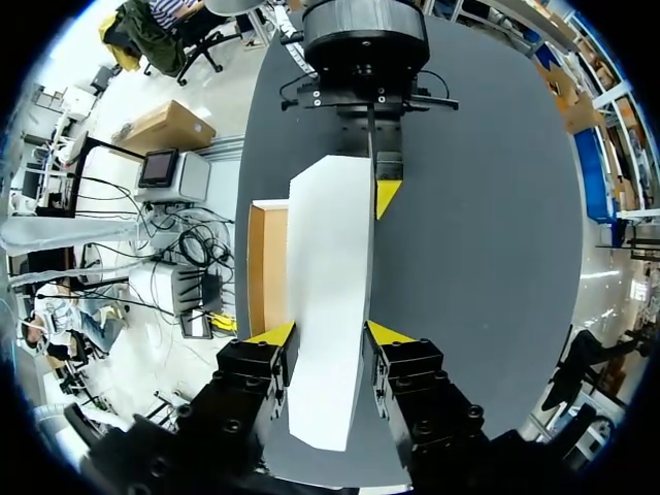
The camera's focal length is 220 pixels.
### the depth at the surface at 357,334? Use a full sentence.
In this image, the depth of the surface at 357,334 is roughly 104 mm.

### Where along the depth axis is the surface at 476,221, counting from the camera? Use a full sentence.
The surface at 476,221 has a depth from the camera of 259 mm.

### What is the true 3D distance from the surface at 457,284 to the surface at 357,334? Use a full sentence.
Taking depth into account, the surface at 457,284 and the surface at 357,334 are 227 mm apart.

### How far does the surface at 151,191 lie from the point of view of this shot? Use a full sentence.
By my estimate, the surface at 151,191 is 793 mm from the camera.

